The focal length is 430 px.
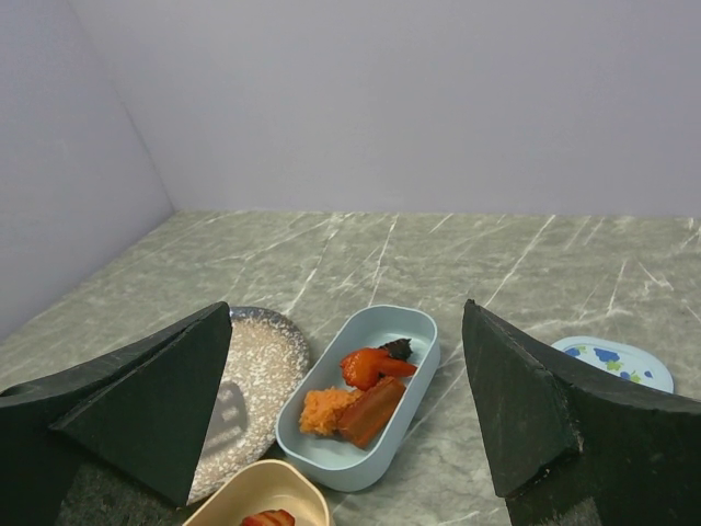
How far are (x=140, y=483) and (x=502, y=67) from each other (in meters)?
0.584

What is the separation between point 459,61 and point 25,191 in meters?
0.738

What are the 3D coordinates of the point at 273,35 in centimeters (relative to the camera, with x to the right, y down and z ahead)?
(-12.9, -34.1, 64.9)

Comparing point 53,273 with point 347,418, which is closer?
point 347,418

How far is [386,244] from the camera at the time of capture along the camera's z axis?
0.656m

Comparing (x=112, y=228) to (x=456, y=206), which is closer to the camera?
(x=456, y=206)

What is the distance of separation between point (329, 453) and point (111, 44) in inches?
32.57

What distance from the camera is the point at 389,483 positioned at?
35.4cm

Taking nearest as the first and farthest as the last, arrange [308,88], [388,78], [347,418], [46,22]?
[347,418], [388,78], [308,88], [46,22]

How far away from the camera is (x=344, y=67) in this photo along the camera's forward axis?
63.1 centimetres

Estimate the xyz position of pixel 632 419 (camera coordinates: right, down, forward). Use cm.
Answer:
(3.6, 2.1, 5.6)

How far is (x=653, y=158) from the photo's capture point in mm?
528

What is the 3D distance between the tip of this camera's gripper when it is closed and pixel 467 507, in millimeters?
260

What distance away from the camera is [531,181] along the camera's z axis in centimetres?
60.9

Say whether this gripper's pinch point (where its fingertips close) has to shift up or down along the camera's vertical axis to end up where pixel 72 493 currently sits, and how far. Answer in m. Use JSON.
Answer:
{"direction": "down", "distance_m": 0.020}

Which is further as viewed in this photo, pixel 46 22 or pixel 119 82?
pixel 119 82

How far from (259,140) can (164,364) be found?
28.78 inches

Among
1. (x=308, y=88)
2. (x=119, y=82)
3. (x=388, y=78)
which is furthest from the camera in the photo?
(x=119, y=82)

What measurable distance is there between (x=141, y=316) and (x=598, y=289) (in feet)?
2.044

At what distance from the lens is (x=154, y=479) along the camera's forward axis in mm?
96

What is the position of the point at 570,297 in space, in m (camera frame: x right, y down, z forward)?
(0.236, 0.041, 0.479)

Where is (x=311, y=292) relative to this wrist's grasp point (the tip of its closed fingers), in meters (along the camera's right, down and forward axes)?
(-0.060, 0.025, 0.449)

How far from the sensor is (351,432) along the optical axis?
368 millimetres

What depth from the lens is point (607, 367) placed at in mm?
387

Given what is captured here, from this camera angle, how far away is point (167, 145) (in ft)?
2.912

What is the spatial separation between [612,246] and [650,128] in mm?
145

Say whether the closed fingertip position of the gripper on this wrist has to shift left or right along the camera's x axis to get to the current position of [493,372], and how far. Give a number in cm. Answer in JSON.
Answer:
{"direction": "right", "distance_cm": 4.1}
